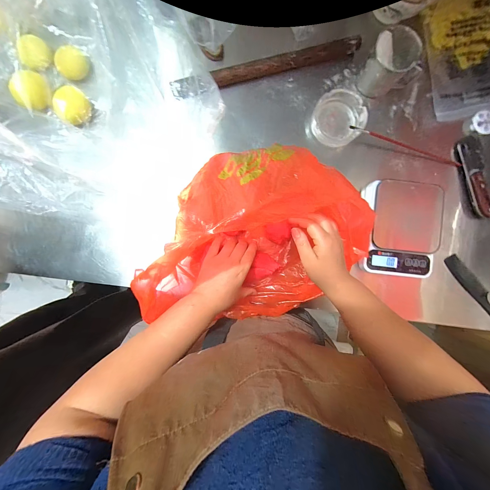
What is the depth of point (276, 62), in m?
0.42
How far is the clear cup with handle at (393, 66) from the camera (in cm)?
41.0
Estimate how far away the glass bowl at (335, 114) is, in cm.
43.6
